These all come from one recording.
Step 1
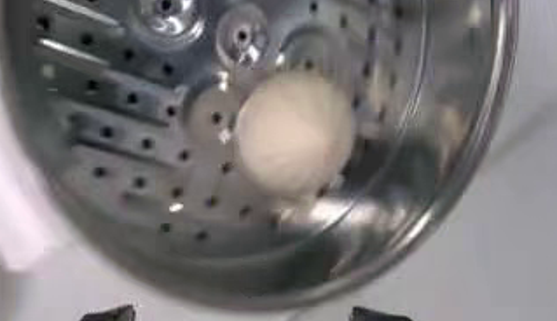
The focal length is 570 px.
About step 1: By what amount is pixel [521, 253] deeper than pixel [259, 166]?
Roughly 19.0 cm.
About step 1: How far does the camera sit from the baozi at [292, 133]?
Roughly 33.2 cm.
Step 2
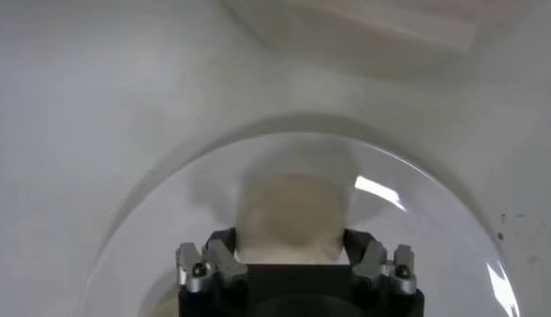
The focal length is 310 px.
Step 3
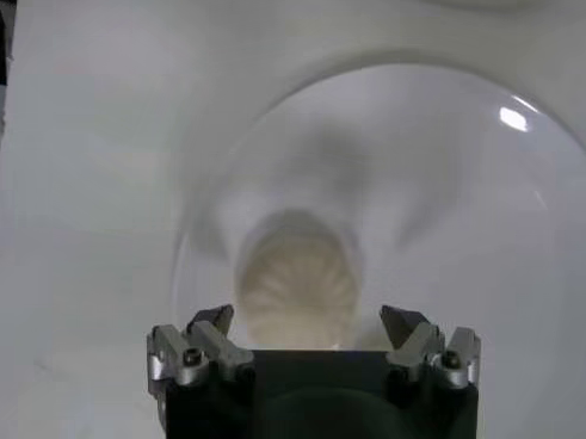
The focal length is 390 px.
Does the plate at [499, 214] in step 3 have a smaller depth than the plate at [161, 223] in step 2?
No.
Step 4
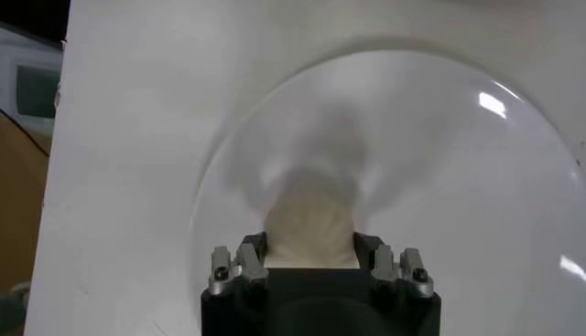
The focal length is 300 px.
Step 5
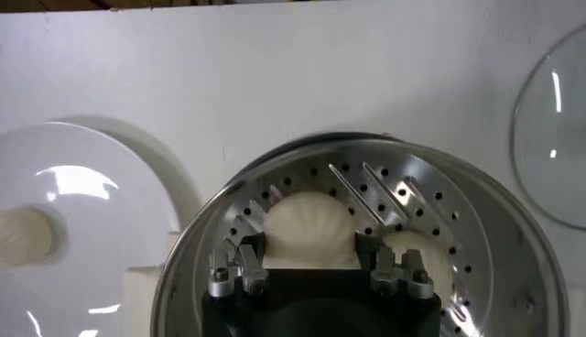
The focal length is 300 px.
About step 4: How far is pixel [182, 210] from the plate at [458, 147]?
Roughly 23.7 cm.
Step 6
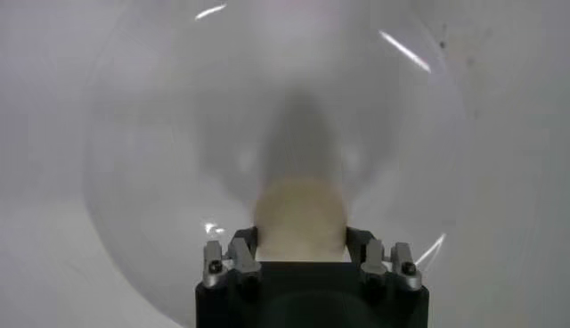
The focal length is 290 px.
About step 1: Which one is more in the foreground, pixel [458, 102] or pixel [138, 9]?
Pixel [138, 9].
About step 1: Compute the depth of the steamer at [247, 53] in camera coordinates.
Roughly 35.6 cm.
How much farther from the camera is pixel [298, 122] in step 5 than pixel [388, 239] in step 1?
6.3 cm.
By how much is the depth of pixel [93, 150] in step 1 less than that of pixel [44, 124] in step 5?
5.6 cm.
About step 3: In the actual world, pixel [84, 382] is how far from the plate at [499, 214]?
Roughly 31.8 cm.
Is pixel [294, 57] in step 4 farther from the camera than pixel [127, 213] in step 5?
No.
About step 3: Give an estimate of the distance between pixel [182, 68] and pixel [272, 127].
Roughly 8.2 cm.
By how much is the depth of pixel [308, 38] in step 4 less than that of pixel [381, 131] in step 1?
15.6 cm.
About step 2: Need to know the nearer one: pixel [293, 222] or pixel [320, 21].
Pixel [293, 222].
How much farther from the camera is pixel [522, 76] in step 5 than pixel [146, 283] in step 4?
14.1 cm.
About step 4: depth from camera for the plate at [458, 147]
Roughly 24.8 cm.
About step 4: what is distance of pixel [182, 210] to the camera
Roughly 25.4 cm.
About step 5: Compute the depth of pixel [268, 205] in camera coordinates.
Roughly 27.0 cm.
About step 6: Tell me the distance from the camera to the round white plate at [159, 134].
Roughly 23.8 cm.
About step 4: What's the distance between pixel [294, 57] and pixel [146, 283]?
Roughly 22.9 cm.
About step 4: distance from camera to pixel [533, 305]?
Roughly 25.3 cm.
